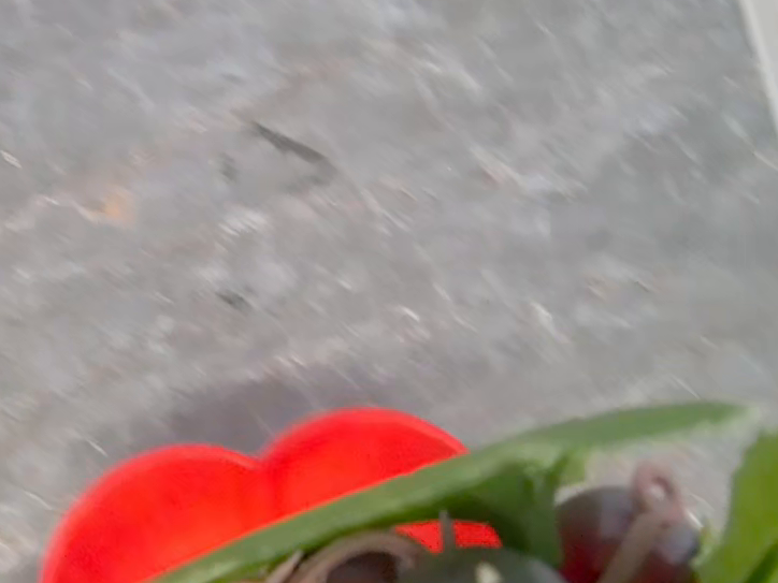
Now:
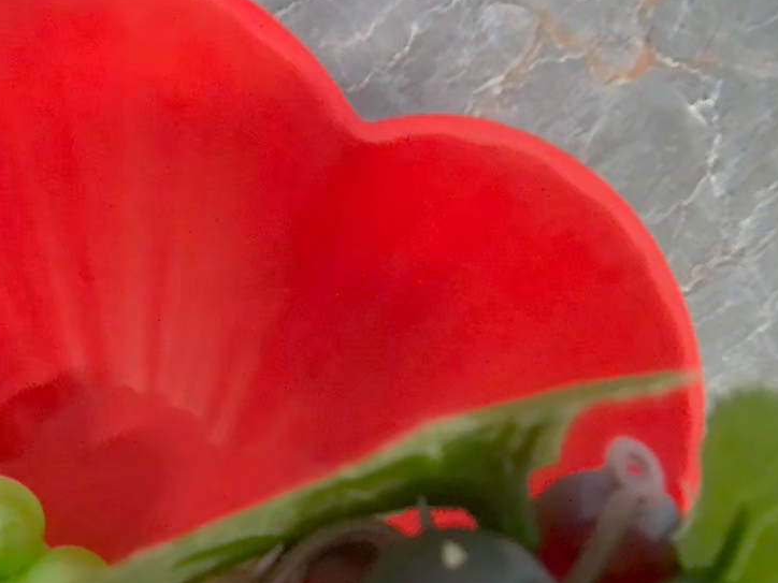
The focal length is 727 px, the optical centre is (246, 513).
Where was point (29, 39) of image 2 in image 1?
[361, 442]
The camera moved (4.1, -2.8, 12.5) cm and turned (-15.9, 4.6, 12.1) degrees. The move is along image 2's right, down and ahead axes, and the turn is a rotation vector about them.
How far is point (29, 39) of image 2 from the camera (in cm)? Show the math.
Match in image 1: (361, 442)
Lens distortion: small, but non-square pixels can throw off triangulation
Depth ≈ 11.2 cm
